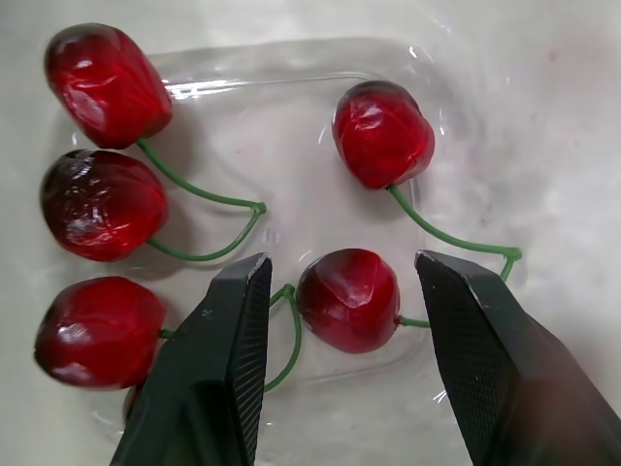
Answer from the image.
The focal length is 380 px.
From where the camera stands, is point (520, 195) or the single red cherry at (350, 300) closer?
That's the single red cherry at (350, 300).

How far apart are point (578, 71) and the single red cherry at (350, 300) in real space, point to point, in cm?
Roughly 11.8 centimeters in a straight line.

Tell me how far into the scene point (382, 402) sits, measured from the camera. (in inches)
It's 5.0 inches away.

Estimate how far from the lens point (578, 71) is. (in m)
That's 0.133 meters.

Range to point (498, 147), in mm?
The depth is 128 millimeters.

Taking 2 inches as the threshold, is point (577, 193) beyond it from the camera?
Yes

